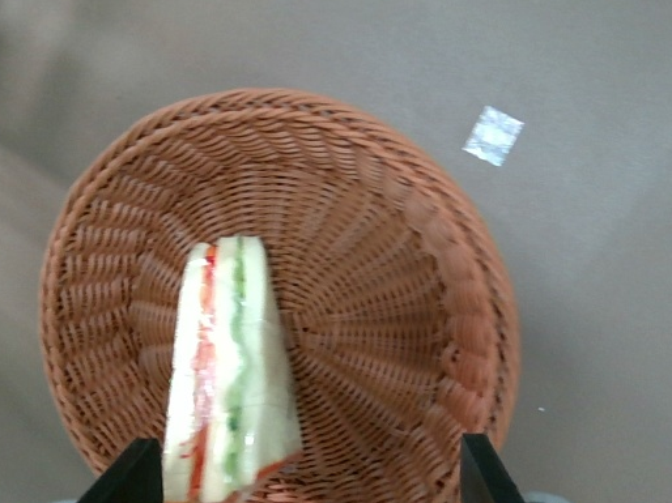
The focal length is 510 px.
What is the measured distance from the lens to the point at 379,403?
330 millimetres

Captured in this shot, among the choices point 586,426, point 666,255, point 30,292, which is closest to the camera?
point 666,255

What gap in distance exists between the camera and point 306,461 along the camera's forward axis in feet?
1.138

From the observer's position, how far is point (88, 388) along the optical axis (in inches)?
13.32

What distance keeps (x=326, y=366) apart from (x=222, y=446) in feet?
0.343

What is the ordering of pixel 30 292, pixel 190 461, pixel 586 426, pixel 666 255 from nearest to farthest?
pixel 190 461
pixel 666 255
pixel 586 426
pixel 30 292

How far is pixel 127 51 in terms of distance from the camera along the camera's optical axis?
1.149 feet

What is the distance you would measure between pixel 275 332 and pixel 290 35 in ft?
0.621

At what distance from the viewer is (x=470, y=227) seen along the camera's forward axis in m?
0.263

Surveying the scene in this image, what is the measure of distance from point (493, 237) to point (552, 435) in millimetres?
136

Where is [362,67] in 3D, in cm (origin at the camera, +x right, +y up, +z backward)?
(1.7, 11.7, -32.2)

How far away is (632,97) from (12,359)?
47.4cm

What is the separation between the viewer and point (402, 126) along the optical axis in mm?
321

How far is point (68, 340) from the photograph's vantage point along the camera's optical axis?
331 millimetres

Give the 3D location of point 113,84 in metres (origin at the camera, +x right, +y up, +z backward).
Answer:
(-0.155, 0.116, -0.355)

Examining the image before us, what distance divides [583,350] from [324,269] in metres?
0.172

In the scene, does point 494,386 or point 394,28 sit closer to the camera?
point 494,386

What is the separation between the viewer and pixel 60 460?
40.2cm

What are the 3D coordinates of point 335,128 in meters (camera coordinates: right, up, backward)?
(0.000, 0.065, -0.269)

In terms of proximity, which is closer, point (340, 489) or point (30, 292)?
point (340, 489)

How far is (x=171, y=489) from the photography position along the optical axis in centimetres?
23.4

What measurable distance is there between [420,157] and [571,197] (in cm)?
11.0

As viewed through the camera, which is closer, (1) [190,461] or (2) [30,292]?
(1) [190,461]
